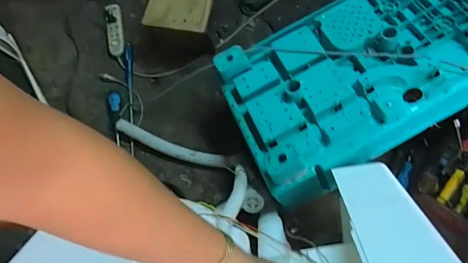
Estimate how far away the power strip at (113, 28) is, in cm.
117.8
